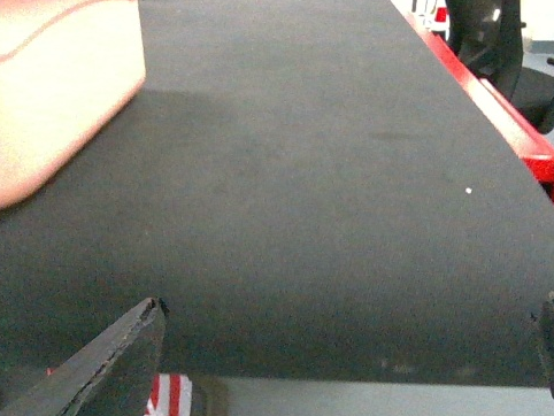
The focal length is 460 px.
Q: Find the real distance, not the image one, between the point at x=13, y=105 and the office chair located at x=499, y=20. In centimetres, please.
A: ~157.7 centimetres
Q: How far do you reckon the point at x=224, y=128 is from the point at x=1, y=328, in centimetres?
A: They're about 24.5 centimetres apart.
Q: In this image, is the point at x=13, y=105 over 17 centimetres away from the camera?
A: Yes
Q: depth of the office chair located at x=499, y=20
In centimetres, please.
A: It's 146.0 centimetres away.
